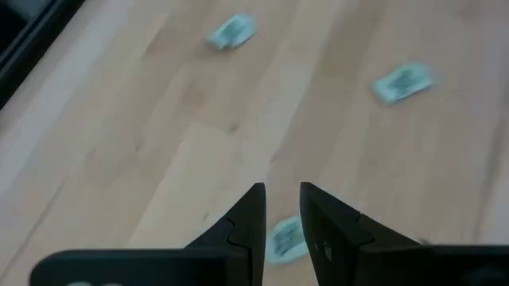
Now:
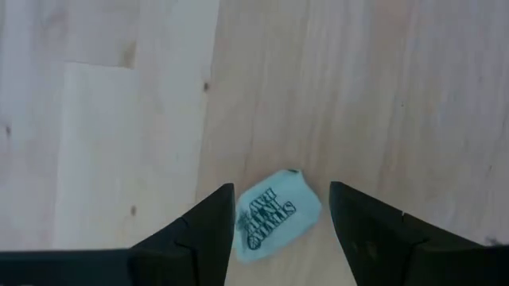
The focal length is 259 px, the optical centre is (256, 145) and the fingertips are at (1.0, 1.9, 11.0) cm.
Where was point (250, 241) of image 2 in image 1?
[280, 250]
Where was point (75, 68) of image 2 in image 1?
[198, 126]
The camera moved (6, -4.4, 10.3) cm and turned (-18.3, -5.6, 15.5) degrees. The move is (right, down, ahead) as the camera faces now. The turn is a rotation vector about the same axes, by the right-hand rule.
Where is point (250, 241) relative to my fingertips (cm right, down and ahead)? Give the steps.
Match in image 1: (280, 250)
Lens distortion: small
Without the rotation = (280, 250) rotated by (18.3, 5.6, -15.5) degrees = (318, 151)
Parallax in y = 151 - 241 = -90 px
Pixels from centre = 151 - 145 = 6 px
Depth = (focal length * move down - pixels from centre * move ahead) / parallax = (259 * (-4.4) - 6 * 10.3) / (-90) = (-1139.6 - 61.8) / (-90) = -1201.4 / (-90) = 13.3 cm
Right of the camera = (x - centre x) * depth / focal length = (250 - 256) * 13.3 / 259 = -0.3 cm
Down from the camera = (y - centre y) * depth / focal length = (241 - 145) * 13.3 / 259 = 4.9 cm
Offset = (right, down, depth) - fingertips = (-0.3, 4.9, 13.3) - (1.0, 1.9, 11.0) = (-1.3, 3.0, 2.3) cm
Between the fingers? no
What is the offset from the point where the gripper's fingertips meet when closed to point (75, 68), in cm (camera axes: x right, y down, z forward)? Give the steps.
Match in image 1: (198, 126)
Lens distortion: small
Without the rotation = (198, 126) rotated by (18.3, 5.6, -15.5) degrees = (206, 54)
Parallax in x = 206 - 75 = 131 px
Pixels from centre = 206 - 256 = -50 px
Depth = (focal length * move right - pixels from centre * move ahead) / parallax = (259 * 6 - (-50) * 10.3) / 131 = (1554 - (-515)) / 131 = 2069 / 131 = 15.8 cm
Right of the camera: about -11.3 cm
Down from the camera: about -4.8 cm
Offset = (right, down, depth) - fingertips = (-11.3, -4.8, 15.8) - (1.0, 1.9, 11.0) = (-12.3, -6.7, 4.8) cm
Between the fingers? no
